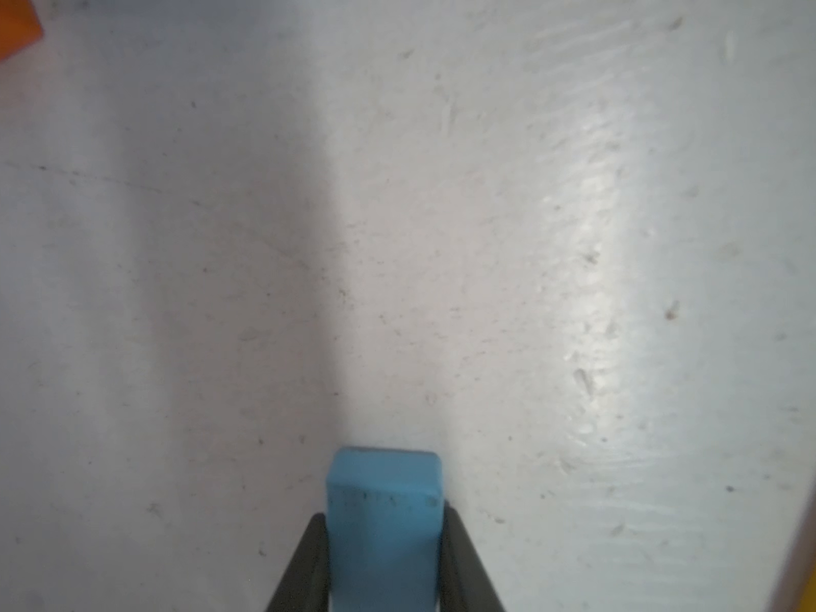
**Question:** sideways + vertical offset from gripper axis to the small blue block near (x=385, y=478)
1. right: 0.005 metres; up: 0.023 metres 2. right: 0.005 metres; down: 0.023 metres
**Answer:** 1

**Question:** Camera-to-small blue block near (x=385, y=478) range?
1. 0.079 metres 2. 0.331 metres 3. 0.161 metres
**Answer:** 1

